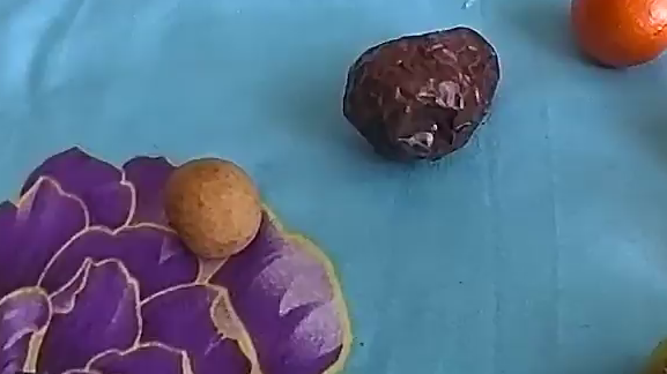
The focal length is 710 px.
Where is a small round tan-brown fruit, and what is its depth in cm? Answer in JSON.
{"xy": [212, 199], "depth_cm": 17.5}
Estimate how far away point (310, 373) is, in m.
0.161
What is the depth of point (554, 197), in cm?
19.1
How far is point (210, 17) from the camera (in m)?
0.250
